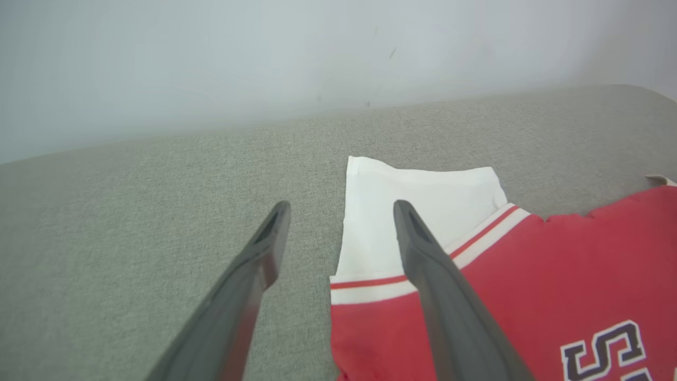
(1) Camera-to-spot at pixel (x=88, y=302) range?
a: 0.053 m
b: 0.286 m
c: 0.163 m
d: 0.093 m
Solution: c
(2) Camera-to-spot at pixel (x=594, y=221) range?
a: 0.207 m
b: 0.338 m
Solution: a
(3) Camera-to-spot at pixel (x=537, y=235) range?
a: 0.199 m
b: 0.415 m
Solution: a
(4) Camera-to-spot at pixel (x=494, y=243) range?
a: 0.048 m
b: 0.097 m
c: 0.196 m
d: 0.398 m
Solution: c
(5) Camera-to-spot at pixel (x=588, y=362) range?
a: 0.092 m
b: 0.055 m
c: 0.033 m
d: 0.153 m
Solution: d
(6) Camera-to-spot at pixel (x=123, y=210) range?
a: 0.053 m
b: 0.208 m
c: 0.027 m
d: 0.105 m
Solution: b
(7) Could you estimate how far the spot at pixel (x=311, y=362) is from the camera?
a: 0.626 m
b: 1.283 m
c: 0.305 m
d: 0.149 m
Solution: d
